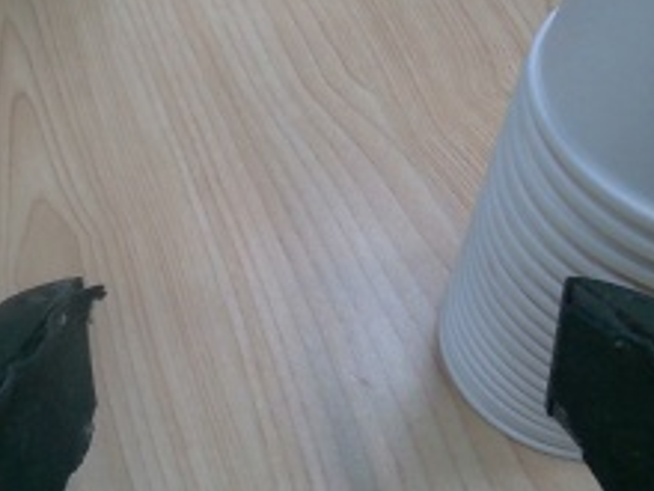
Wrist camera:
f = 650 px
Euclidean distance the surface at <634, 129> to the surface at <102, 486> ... 15.0 centimetres
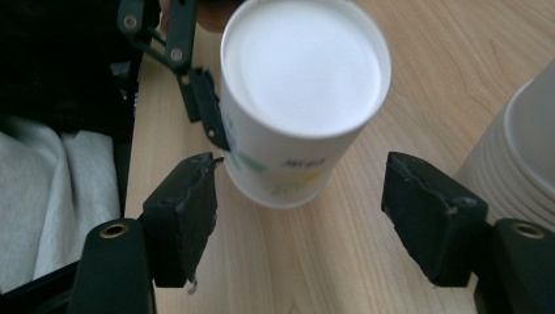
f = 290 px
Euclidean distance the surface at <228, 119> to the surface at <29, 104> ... 29.4 centimetres
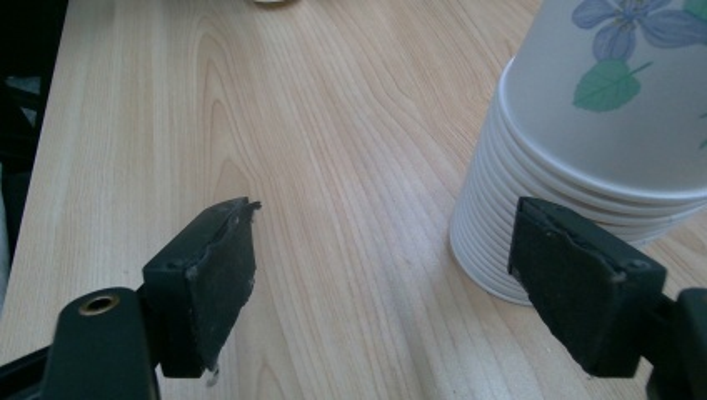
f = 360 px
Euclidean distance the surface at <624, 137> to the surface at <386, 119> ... 16.6 centimetres
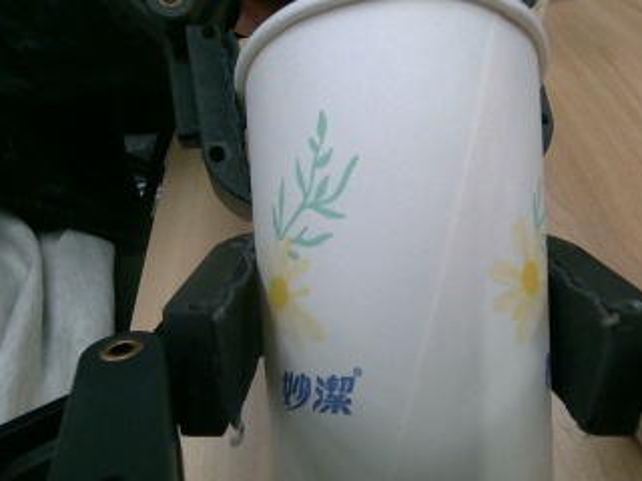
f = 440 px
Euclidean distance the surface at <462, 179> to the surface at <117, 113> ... 38.1 centimetres
